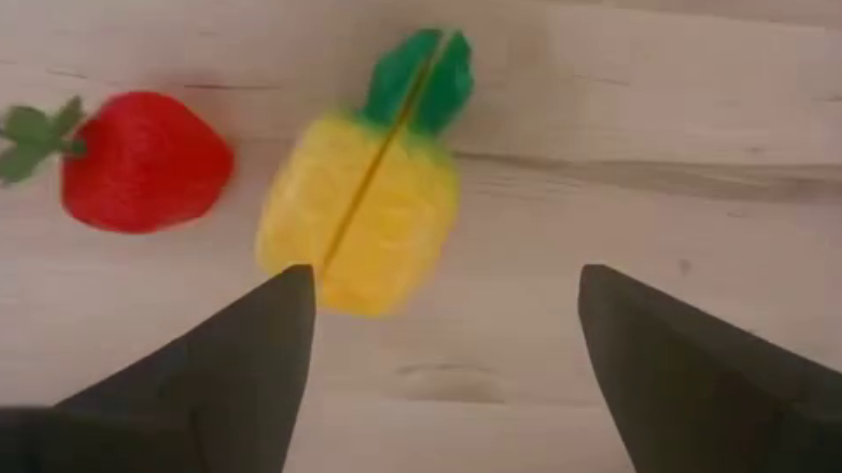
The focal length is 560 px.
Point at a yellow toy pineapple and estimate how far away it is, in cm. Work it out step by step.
Position in the image: (362, 197)
Edges: (314, 123), (455, 206)
Size in the image = √((455 − 314)² + (206 − 123)²) = 164 px
True size ≈ 4.2 cm
Depth = focal length × true size ÷ size in the image = 560 × 4.2 ÷ 164 = 14.3 cm
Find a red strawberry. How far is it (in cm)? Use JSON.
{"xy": [147, 155], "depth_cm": 14.0}
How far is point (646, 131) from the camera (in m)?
0.177
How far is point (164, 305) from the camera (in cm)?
18.9
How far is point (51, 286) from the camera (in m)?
0.185
